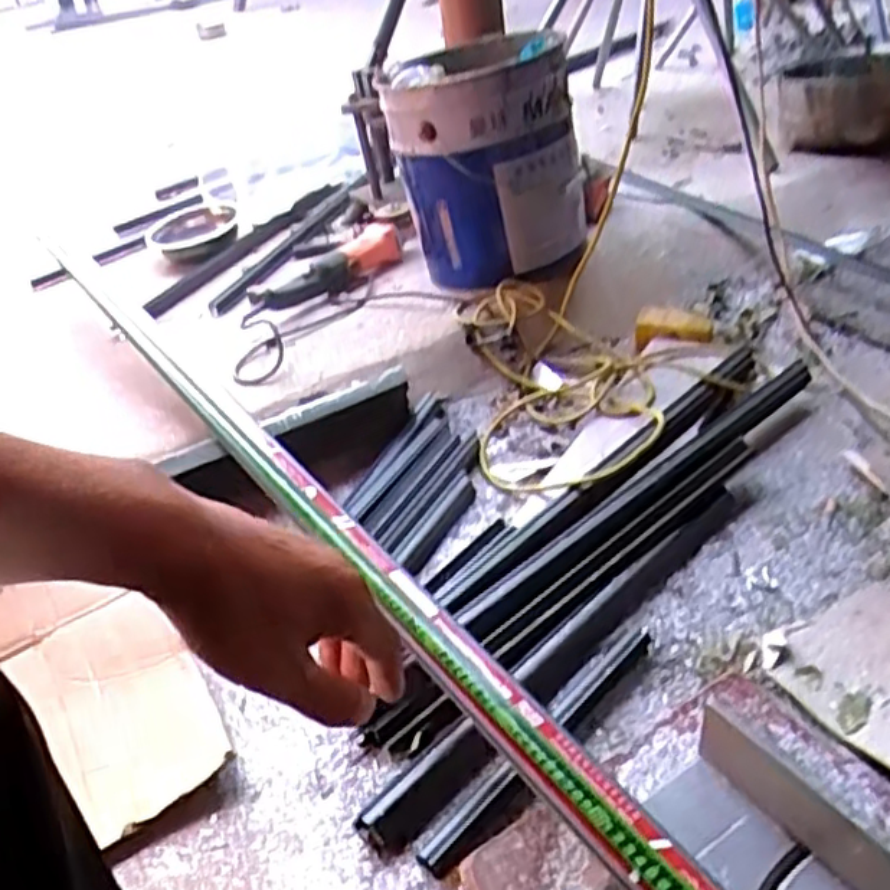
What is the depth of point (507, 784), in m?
0.751
